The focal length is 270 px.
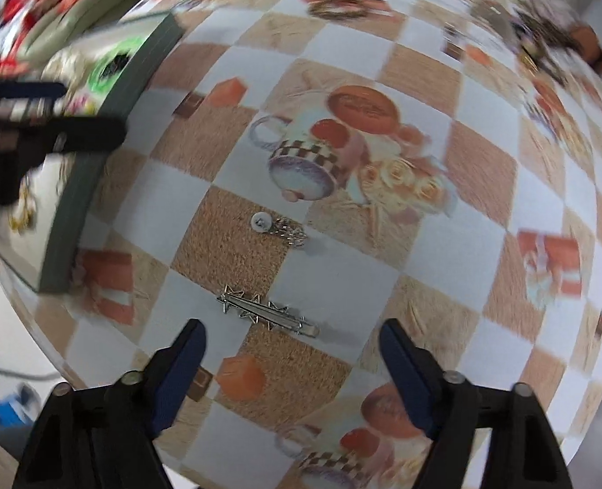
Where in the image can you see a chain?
(277,225)

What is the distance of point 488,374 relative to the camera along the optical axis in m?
0.139

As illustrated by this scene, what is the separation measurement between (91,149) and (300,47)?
18.6 cm

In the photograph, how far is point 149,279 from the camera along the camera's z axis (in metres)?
0.164

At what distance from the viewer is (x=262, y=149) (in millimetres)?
172

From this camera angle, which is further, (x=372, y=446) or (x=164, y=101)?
(x=164, y=101)

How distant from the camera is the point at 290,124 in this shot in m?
0.174

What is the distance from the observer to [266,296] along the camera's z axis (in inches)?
6.21

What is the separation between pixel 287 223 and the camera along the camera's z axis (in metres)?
0.164

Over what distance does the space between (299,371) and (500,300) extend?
14.4cm

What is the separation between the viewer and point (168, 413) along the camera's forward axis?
2.69 inches

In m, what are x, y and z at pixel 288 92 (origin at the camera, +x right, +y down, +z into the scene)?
(-0.009, -0.114, 0.179)

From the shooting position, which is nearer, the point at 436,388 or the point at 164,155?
the point at 436,388

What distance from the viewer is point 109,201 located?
0.579 feet

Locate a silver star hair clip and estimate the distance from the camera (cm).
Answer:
(268,311), 15.6 cm

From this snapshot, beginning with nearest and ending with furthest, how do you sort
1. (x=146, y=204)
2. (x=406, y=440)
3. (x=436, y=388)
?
(x=436, y=388) < (x=406, y=440) < (x=146, y=204)

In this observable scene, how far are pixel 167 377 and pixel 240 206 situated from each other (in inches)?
4.58

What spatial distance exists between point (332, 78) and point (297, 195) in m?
0.102

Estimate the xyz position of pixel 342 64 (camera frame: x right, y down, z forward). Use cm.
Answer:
(3.4, -14.5, 18.1)
